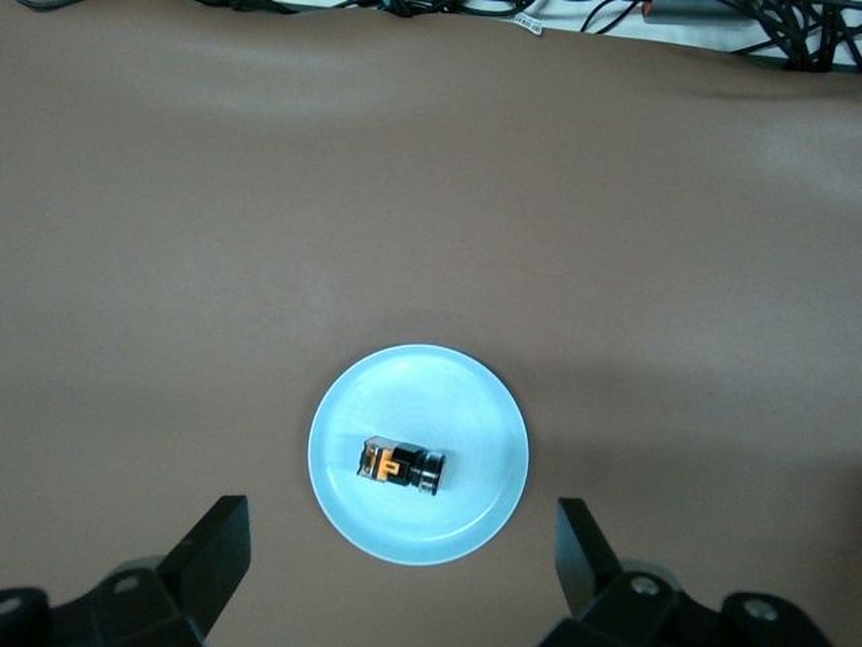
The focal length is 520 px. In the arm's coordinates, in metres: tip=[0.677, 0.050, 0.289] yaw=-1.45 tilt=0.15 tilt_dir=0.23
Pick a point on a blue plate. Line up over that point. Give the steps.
Blue plate: at (426, 396)
Going straight down, the gripper lands at: (430, 420)
Error right in the image ~ -0.004 m
Error up in the image ~ 0.021 m
Image right, in the arm's axes = (cos(yaw), sin(yaw)) = (cos(-1.45), sin(-1.45)) = (0.121, -0.993)
Image up, in the arm's axes = (-sin(yaw), cos(yaw)) = (0.993, 0.121)
Move = error right * image right + error up * image up = -0.004 * (0.121, -0.993) + 0.021 * (0.993, 0.121) = (0.020, 0.007) m
Target = tip + move = (0.677, 0.050) + (0.020, 0.007) = (0.697, 0.057) m
Length of the move = sqrt(0.020**2 + 0.007**2) = 0.021 m
Lined up before the move (within 0.02 m)? 0.021 >= 0.02, so no
